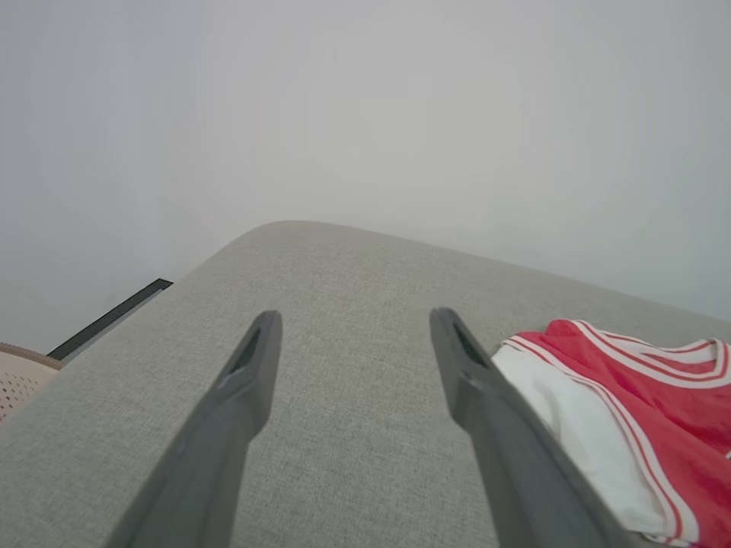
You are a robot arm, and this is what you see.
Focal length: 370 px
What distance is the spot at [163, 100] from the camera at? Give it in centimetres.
The camera is 66.8cm from the spot at [163, 100].
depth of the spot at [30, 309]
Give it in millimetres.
About 635mm from the camera.
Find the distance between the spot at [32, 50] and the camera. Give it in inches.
20.3in.
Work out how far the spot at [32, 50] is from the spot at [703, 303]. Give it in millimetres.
That's roughly 1109mm.
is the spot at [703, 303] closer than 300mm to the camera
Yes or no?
no
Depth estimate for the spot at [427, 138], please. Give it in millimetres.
584mm from the camera.
